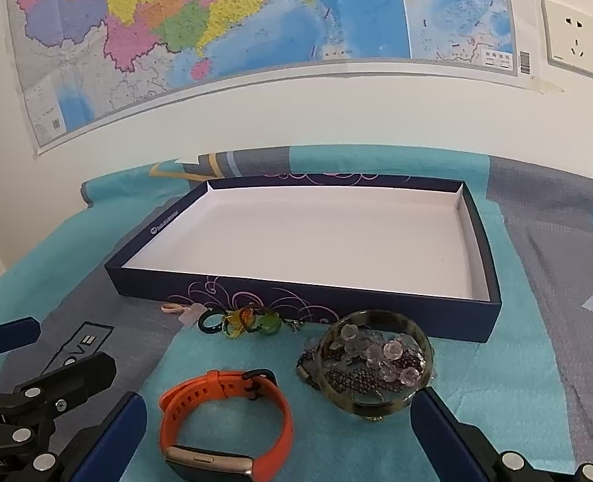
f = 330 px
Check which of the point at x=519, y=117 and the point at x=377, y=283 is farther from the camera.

point at x=519, y=117

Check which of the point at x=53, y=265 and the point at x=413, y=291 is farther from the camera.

point at x=53, y=265

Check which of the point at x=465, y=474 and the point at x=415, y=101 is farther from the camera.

point at x=415, y=101

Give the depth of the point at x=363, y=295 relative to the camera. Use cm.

18.0

